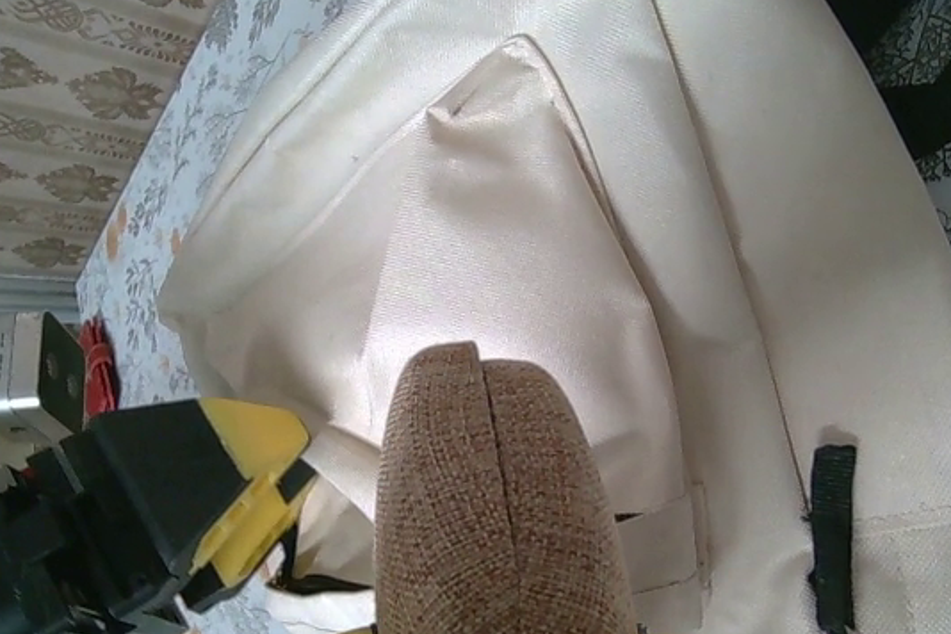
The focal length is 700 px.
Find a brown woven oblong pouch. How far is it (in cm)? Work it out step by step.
Position in the image: (501, 590)
Edge pixels: (375, 594), (626, 588)
Size in pixels = √((626 − 375)² + (594 − 588)²) = 251 px
True size ≈ 2.9 cm
Distance from the camera = focal length × true size ÷ size in pixels = 700 × 2.9 ÷ 251 = 8.1 cm
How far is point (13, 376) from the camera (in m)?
0.251
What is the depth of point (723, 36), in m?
0.180
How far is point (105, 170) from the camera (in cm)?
67.1
